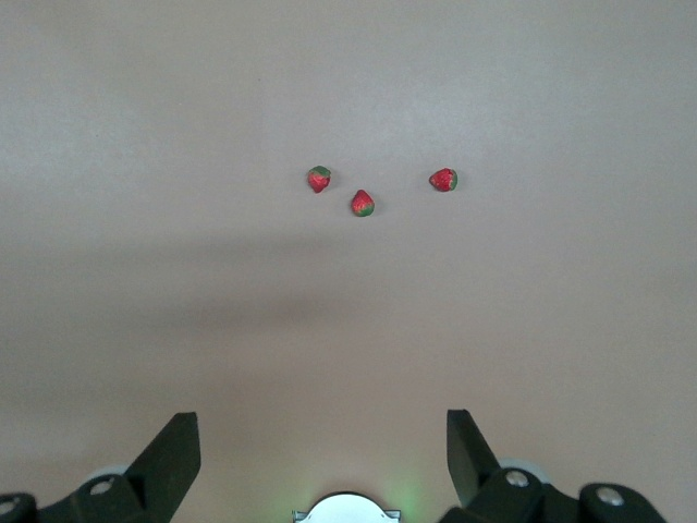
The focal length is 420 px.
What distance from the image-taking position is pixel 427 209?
615mm

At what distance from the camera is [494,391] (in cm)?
67.6

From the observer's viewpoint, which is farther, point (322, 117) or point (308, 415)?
point (308, 415)

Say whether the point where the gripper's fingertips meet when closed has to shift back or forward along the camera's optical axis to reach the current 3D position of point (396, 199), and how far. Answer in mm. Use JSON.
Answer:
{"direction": "forward", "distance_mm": 450}

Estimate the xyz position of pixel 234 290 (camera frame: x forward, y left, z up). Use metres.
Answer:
(0.650, 0.180, -0.042)

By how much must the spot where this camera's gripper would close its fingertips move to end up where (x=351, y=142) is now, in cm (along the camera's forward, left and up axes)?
(43.2, -1.1, 23.1)

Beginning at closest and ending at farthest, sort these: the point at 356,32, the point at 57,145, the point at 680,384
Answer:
the point at 356,32 → the point at 57,145 → the point at 680,384

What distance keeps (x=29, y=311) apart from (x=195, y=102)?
427 millimetres

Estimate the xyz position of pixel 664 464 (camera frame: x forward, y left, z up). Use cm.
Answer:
(69.5, -52.2, -33.5)

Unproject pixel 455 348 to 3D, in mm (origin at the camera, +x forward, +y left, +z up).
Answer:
(662, -164, -133)

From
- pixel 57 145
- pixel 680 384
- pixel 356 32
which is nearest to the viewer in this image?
pixel 356 32

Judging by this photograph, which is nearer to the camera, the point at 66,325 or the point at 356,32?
the point at 356,32

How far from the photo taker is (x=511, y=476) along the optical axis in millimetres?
104

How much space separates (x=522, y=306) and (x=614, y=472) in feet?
1.123

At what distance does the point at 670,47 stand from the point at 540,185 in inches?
9.35

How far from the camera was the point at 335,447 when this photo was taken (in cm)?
70.7

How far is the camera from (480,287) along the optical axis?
0.639 m

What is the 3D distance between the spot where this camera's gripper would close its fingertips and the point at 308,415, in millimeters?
567

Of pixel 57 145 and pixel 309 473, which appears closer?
pixel 57 145

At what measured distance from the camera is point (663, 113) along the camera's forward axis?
1.890ft

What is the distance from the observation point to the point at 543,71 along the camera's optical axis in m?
0.568

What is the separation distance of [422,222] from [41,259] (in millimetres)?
585

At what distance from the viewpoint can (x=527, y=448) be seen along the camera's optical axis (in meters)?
0.697

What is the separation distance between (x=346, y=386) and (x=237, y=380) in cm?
17.7

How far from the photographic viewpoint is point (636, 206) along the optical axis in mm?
605

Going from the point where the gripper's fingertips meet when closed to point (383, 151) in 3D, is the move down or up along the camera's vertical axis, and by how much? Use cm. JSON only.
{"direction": "up", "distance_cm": 21.8}

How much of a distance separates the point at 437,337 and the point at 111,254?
0.517 metres
